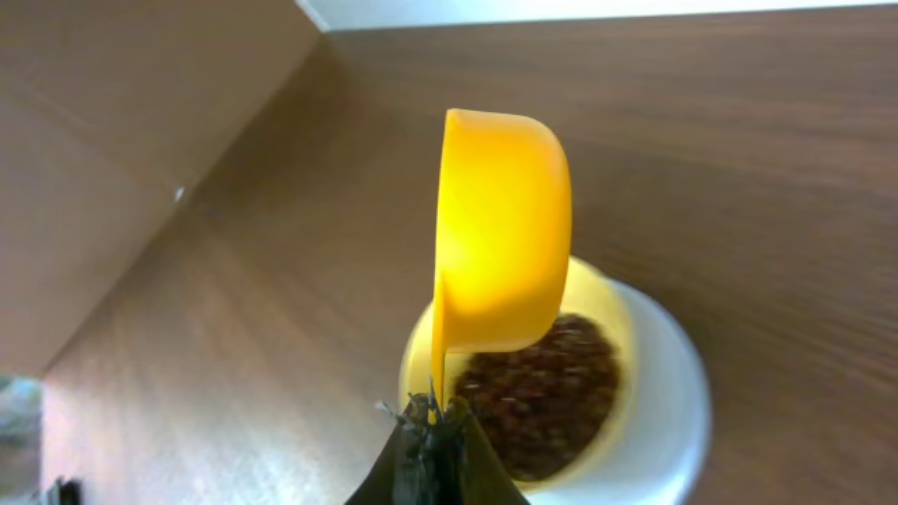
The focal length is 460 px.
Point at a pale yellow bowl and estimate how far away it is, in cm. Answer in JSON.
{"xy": [591, 300], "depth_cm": 22.7}
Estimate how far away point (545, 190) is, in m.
0.111
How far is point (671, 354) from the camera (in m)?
0.224
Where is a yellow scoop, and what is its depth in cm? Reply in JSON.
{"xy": [503, 208], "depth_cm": 10.8}
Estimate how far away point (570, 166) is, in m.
0.376
